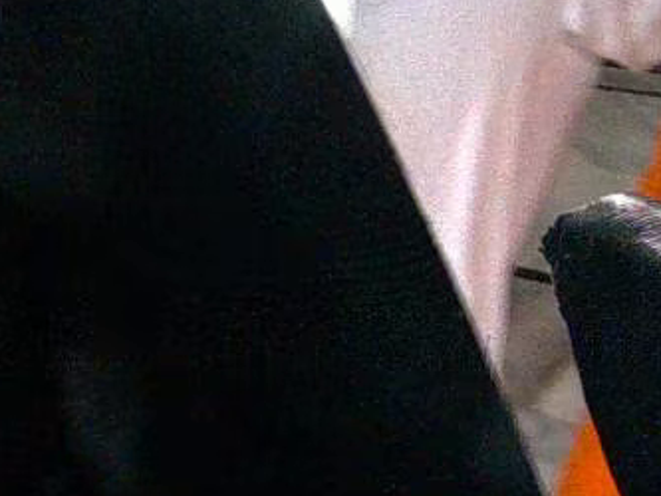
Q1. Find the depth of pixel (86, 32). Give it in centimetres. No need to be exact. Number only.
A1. 8

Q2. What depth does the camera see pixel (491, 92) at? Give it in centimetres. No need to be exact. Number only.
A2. 67

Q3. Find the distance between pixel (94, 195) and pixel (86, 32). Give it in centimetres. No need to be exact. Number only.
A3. 2

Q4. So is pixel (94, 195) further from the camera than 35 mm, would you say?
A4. yes

